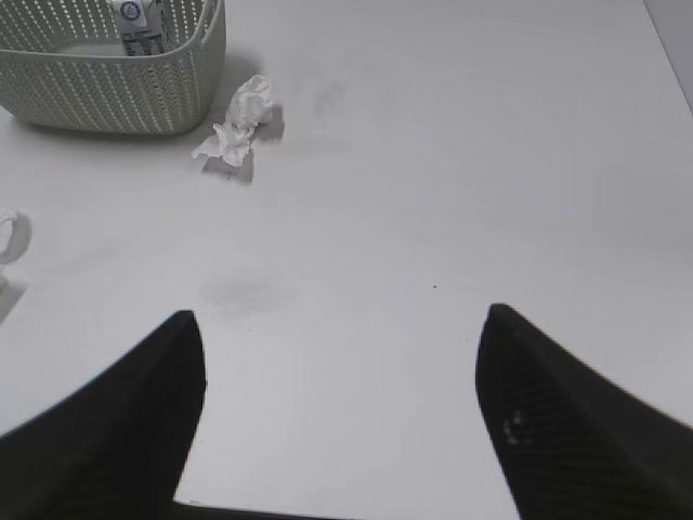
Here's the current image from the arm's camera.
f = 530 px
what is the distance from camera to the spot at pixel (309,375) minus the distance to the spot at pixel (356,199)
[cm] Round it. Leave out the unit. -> -9
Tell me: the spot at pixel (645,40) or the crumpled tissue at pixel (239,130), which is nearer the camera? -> crumpled tissue at pixel (239,130)
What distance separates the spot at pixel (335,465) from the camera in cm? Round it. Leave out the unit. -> 30
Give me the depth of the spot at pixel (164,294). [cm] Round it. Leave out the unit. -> 37
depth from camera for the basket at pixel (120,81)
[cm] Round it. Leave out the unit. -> 40
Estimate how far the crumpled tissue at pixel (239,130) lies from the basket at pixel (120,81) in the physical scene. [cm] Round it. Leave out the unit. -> 10
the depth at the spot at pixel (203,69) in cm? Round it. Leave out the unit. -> 43
